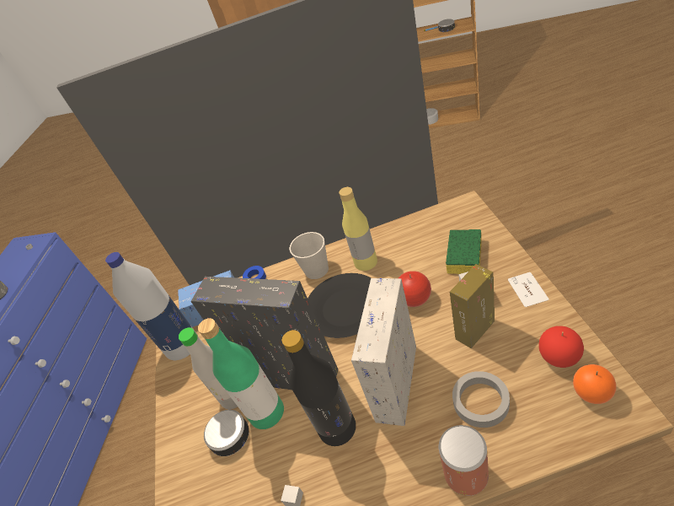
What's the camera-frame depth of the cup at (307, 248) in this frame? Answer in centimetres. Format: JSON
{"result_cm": 128}
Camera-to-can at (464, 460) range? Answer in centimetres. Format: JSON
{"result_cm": 76}
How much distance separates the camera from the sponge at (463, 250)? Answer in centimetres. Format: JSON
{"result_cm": 116}
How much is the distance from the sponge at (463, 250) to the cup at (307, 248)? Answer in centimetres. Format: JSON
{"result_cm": 39}
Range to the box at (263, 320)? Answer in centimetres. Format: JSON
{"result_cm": 87}
